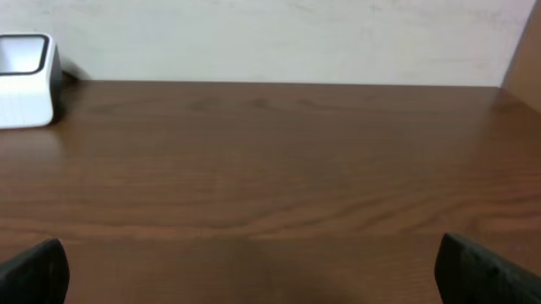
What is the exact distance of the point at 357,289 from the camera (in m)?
0.29

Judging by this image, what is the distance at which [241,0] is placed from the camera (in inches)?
21.07

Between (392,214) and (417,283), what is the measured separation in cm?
7.9

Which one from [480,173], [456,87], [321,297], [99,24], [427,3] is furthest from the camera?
[456,87]

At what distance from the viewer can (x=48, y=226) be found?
30.9cm

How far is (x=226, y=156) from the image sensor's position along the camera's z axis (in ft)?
1.39

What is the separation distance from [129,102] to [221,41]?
171 millimetres

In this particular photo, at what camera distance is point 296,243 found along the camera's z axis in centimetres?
32.3

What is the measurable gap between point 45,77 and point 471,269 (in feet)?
1.53

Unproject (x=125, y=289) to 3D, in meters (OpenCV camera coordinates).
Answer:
(-0.108, 0.102, 0.268)

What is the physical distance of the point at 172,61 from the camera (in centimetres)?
57.0

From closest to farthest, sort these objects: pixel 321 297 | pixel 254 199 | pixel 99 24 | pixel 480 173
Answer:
pixel 321 297
pixel 254 199
pixel 480 173
pixel 99 24

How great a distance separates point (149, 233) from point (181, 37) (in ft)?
1.13

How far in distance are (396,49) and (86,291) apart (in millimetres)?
561

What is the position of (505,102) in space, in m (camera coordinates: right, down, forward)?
(0.387, -0.083, 0.628)

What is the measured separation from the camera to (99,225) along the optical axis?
316 millimetres

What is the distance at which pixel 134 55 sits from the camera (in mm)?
556

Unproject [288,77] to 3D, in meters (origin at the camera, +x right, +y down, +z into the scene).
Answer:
(0.029, -0.125, 0.613)

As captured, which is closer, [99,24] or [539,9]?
[99,24]

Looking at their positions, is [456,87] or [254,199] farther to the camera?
[456,87]

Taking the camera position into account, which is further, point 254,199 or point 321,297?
point 254,199

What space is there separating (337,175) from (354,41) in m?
0.28

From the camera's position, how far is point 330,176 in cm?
40.8
